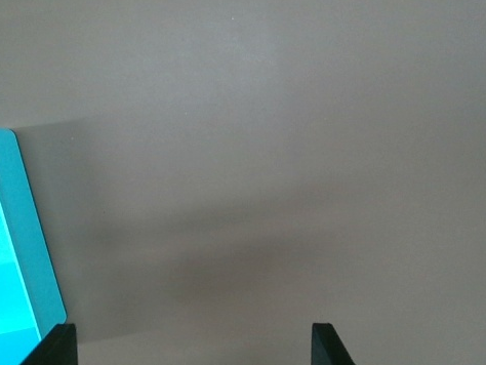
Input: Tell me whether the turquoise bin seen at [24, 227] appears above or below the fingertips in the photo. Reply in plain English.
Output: The turquoise bin seen at [24, 227] appears above the fingertips in the photo.
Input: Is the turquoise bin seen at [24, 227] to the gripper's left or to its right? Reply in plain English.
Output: From the hand's current position, the turquoise bin seen at [24, 227] is to the left.
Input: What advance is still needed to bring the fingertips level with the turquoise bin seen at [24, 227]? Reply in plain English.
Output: The forward distance from the fingertips along the gripper's pointing direction to the turquoise bin seen at [24, 227] is 14 inches.
